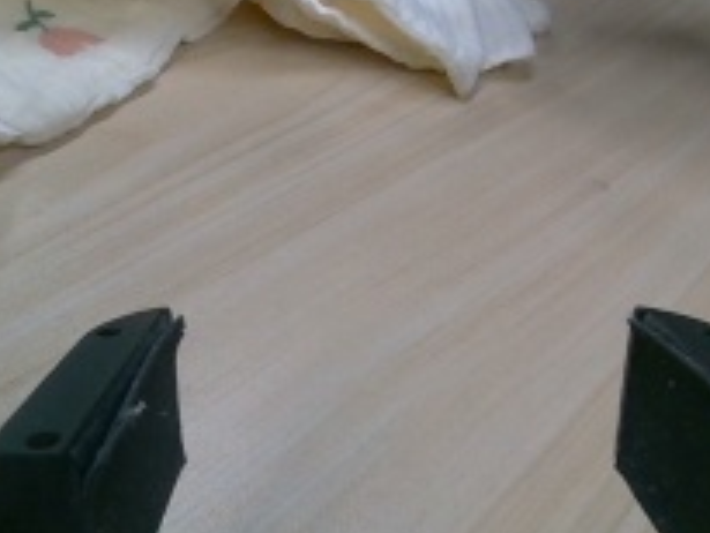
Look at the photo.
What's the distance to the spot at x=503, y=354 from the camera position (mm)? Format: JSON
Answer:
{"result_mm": 196}
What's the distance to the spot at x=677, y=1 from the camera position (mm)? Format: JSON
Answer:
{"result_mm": 384}
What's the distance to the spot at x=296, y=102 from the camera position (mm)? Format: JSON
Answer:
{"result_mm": 242}
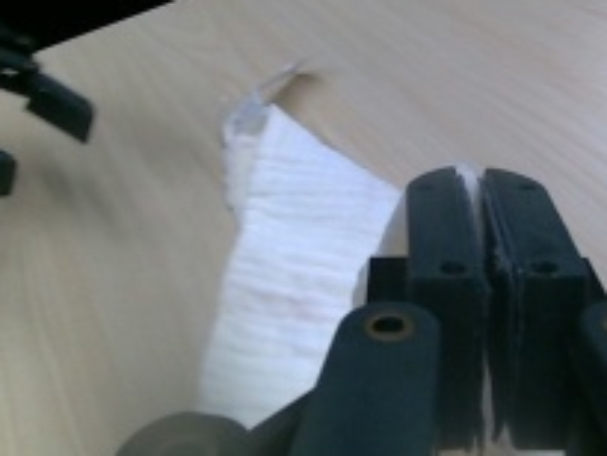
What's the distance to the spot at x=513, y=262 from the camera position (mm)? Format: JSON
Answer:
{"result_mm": 79}
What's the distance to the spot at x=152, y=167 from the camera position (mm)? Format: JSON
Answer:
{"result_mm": 414}
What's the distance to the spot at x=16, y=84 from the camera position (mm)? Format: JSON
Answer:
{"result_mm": 365}
